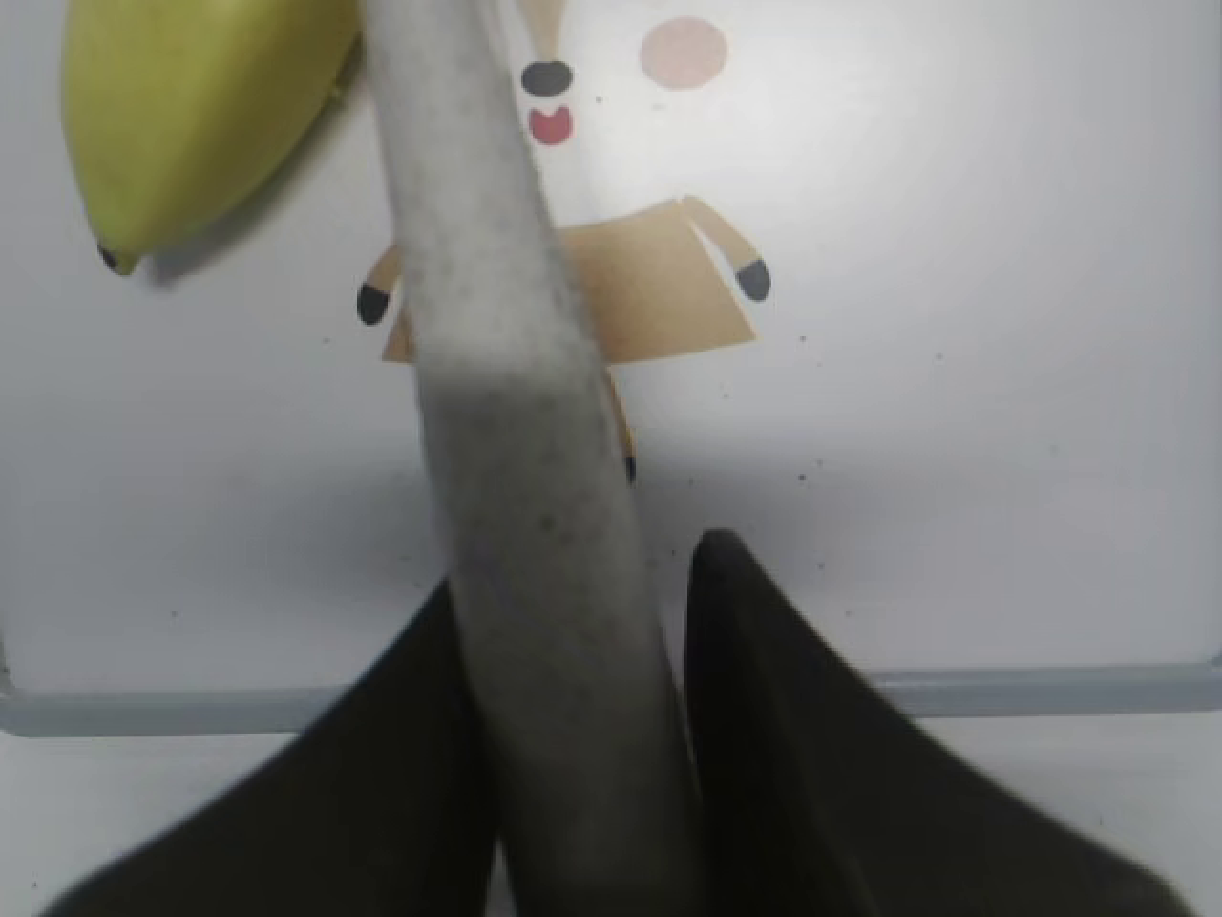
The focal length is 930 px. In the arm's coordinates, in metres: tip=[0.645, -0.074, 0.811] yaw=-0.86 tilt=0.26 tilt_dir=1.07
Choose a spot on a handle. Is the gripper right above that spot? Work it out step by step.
Handle: pixel (493, 323)
Going straight down, the gripper lands at: (605, 619)
Error right in the image ≈ -0.007 m
Error up in the image ≈ 0.041 m
Image right, in the arm's axes = (cos(yaw), sin(yaw)) = (cos(-0.86), sin(-0.86)) = (0.652, -0.758)
Image up, in the arm's axes = (-sin(yaw), cos(yaw)) = (0.758, 0.652)
Move = error right · image right + error up · image up = -0.007 · (0.652, -0.758) + 0.041 · (0.758, 0.652) = (0.027, 0.032) m
Target = tip + move = (0.645, -0.074) + (0.027, 0.032) = (0.672, -0.042) m
Length of the move = √(0.027² + 0.032²) = 0.042 m
Lined up (within 0.02 m)? 0.042 ≥ 0.02, so no
